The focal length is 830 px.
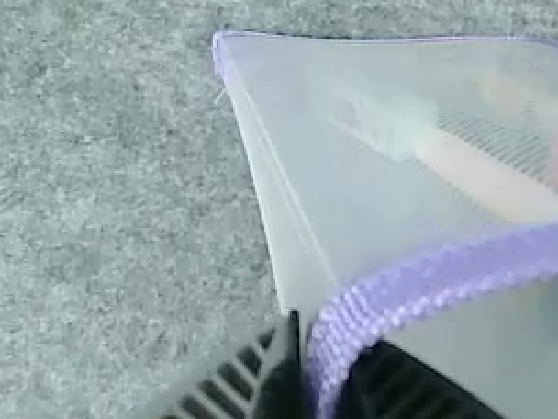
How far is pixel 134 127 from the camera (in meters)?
0.304

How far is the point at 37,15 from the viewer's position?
309 millimetres

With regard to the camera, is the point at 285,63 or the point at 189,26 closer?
the point at 285,63

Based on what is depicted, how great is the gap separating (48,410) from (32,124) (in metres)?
0.099

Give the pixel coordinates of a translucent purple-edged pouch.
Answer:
(520, 184)

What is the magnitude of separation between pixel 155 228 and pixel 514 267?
0.203 meters

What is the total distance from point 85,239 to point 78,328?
0.100 ft

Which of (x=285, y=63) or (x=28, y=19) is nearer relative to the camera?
(x=285, y=63)

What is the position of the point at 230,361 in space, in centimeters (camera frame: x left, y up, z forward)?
(0.7, -2.2, 12.1)

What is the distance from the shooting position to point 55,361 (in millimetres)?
295

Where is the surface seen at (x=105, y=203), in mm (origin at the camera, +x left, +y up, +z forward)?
(61, 2, 301)

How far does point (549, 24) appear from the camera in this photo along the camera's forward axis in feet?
0.999

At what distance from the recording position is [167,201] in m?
0.301

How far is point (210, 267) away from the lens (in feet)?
0.976

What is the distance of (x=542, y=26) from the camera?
0.305 m

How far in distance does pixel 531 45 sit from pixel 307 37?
0.275 feet

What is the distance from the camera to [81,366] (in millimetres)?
294
